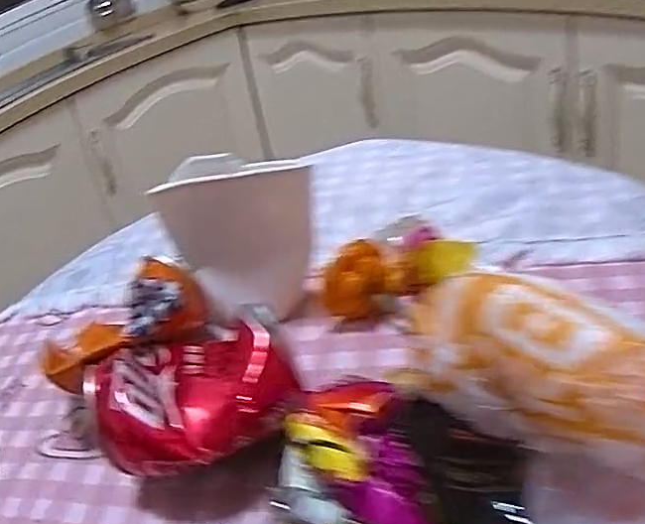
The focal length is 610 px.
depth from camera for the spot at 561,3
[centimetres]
78.8 cm
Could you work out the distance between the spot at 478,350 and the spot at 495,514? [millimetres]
56 mm
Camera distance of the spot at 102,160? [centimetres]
121.2 cm
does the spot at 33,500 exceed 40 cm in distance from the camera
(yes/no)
no
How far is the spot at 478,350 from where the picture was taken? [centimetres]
18.4 cm
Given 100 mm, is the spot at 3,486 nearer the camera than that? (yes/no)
no
